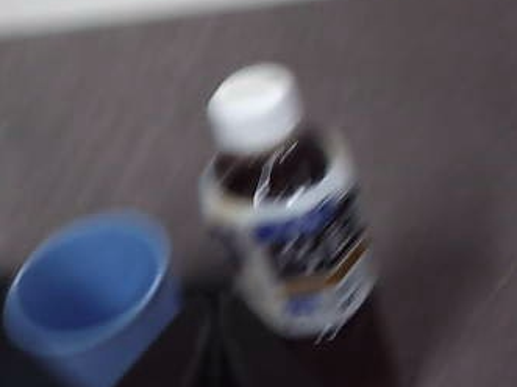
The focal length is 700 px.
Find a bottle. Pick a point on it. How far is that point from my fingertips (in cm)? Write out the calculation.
Where the fingertips would meet: at (216, 318), depth ≈ 12.3 cm
Bottle: at (280, 186), depth ≈ 26.1 cm
Forward = object depth − fingertip depth = 26.1 − 12.3 = 13.8 cm
Right of the fingertips ≈ 2.5 cm
Down from the fingertips ≈ -1.6 cm
Distance = √(forward² + right² + down²) = √(13.8² + 2.5² + (-1.6)²) = 14.1 cm
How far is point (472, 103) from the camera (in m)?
0.543
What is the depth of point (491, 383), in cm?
37.0
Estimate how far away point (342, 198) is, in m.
0.263
